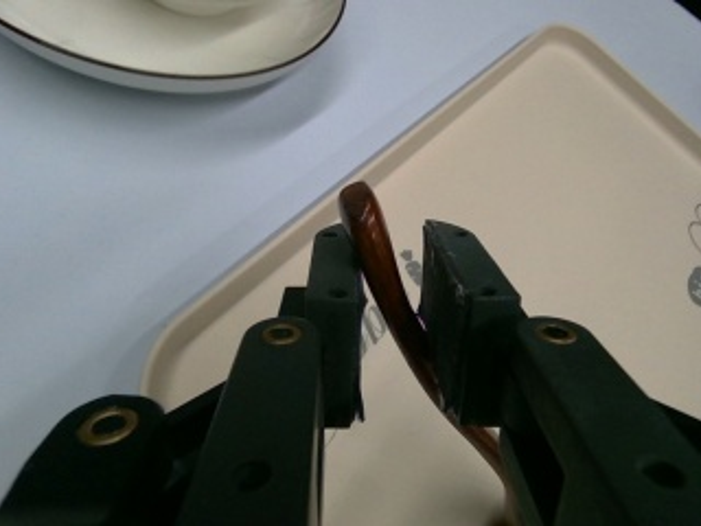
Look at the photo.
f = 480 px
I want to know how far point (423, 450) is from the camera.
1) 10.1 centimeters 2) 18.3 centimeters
2) 18.3 centimeters
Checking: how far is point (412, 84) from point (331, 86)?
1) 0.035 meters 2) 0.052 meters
2) 0.052 meters
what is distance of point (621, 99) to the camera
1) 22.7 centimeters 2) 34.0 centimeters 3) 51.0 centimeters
2) 34.0 centimeters
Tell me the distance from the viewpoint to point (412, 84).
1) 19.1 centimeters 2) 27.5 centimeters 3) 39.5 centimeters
2) 27.5 centimeters
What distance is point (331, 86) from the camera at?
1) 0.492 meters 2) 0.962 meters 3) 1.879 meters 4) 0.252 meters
4) 0.252 meters
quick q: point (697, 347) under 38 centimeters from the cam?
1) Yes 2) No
1) Yes
